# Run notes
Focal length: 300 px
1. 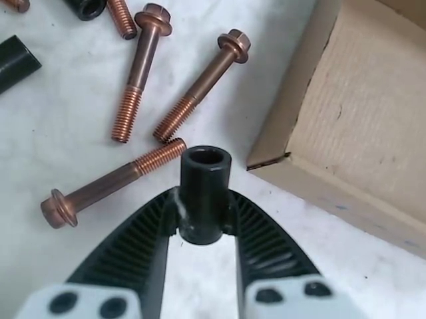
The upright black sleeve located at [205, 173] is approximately 22 millimetres in width.
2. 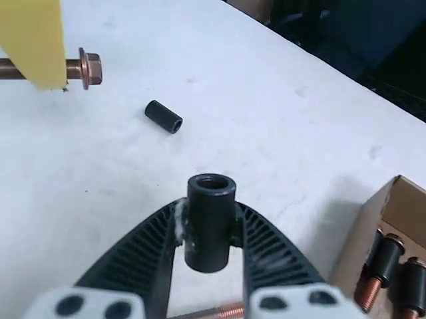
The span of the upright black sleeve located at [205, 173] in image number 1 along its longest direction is 44 millimetres.
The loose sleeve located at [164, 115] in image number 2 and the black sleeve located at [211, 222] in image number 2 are 183 millimetres apart.
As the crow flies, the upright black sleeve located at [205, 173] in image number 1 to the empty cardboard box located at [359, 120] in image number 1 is 147 millimetres.
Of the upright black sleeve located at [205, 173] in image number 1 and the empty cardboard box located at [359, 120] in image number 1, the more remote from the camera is the empty cardboard box.
